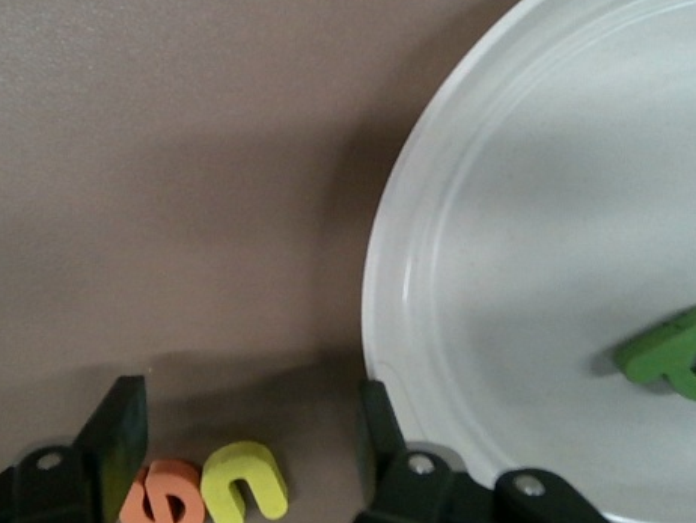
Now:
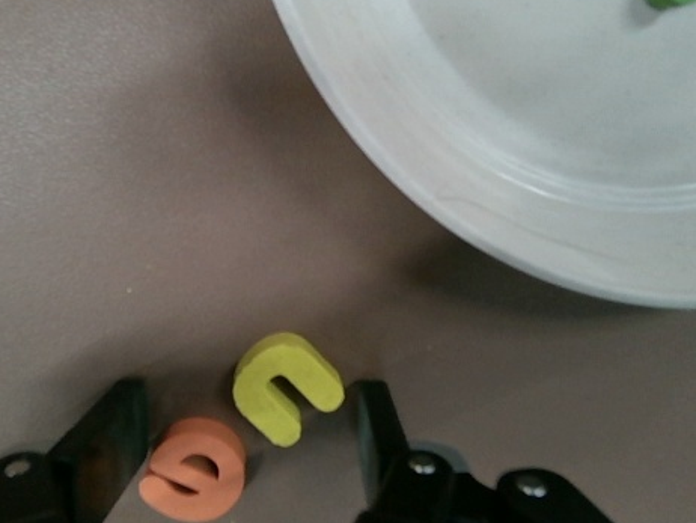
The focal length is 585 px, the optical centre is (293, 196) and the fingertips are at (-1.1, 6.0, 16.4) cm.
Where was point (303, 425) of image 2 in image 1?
out of view
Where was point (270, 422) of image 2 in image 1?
[222, 513]
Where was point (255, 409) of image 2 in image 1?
[214, 499]
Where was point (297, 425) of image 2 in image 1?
[241, 521]
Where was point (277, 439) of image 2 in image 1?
out of view
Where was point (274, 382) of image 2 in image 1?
[236, 483]
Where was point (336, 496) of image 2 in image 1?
out of view
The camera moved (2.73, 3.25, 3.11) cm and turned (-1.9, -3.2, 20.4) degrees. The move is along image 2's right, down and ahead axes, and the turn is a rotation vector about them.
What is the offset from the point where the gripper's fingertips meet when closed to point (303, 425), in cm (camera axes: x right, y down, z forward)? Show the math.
In image 1: out of view, so can't triangulate
Estimated depth: about 15.5 cm
Right of the camera = (x - centre x) * depth / focal length = (303 - 293) * 15.5 / 585 = 0.3 cm
Down from the camera = (y - centre y) * depth / focal length = (425 - 196) * 15.5 / 585 = 6.1 cm
Offset = (right, down, depth) - fingertips = (0.3, 6.1, 15.5) - (-1.1, 6.0, 16.4) = (1.4, 0.1, -0.9) cm
Between the fingers? yes
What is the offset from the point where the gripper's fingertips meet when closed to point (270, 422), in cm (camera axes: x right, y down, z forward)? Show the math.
In image 1: (222, 513)
Lens distortion: small
Without the rotation = (222, 513) rotated by (1.9, 3.2, -20.4) degrees = (365, 488)
Disparity in x = 365 - 270 = 95 px
Pixels from centre = 365 - 293 = 72 px
Depth = (focal length * move right - pixels from centre * move ahead) / disparity = (585 * 2.73 - 72 * 3.11) / 95 = (1597.05 - 223.92) / 95 = 1373.13 / 95 = 14.5 cm
Right of the camera = (x - centre x) * depth / focal length = (270 - 293) * 14.5 / 585 = -0.6 cm
Down from the camera = (y - centre y) * depth / focal length = (422 - 196) * 14.5 / 585 = 5.6 cm
Offset = (right, down, depth) - fingertips = (-0.6, 5.6, 14.5) - (-1.1, 6.0, 16.4) = (0.5, -0.4, -1.9) cm
Between the fingers? yes
